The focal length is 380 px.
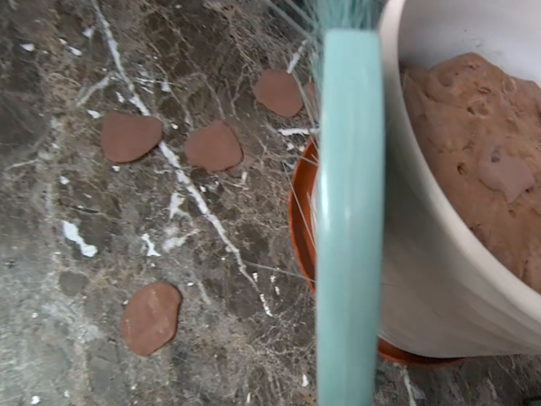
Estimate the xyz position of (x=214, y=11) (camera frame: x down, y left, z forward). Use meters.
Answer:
(-0.161, 0.046, 0.379)

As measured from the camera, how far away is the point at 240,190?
0.314m

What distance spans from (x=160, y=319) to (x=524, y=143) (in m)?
0.270

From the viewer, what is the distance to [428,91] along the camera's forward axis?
22.8cm

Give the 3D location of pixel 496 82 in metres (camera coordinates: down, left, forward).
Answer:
(-0.077, -0.155, 0.243)

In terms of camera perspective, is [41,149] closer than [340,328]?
No

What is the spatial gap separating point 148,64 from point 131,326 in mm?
199

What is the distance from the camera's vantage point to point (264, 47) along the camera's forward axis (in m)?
0.372

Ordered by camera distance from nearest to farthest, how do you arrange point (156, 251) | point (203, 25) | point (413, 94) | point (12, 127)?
point (413, 94), point (156, 251), point (12, 127), point (203, 25)

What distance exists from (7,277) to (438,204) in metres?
0.272

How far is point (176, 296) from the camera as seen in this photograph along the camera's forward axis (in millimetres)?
276

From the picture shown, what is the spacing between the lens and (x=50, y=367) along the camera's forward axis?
0.834ft

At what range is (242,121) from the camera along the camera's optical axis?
33.9 cm

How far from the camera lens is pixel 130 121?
0.324m

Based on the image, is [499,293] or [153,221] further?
[153,221]

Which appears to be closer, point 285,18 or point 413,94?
point 413,94

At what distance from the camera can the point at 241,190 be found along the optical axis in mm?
314

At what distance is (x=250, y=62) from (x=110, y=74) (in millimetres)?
114

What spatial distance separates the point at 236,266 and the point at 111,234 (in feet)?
0.289

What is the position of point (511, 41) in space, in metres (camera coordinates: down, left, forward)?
(-0.100, -0.160, 0.237)

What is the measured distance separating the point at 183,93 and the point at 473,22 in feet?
0.748

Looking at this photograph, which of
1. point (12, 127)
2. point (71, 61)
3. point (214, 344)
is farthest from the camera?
point (71, 61)

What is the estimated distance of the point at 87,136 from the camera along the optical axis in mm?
316
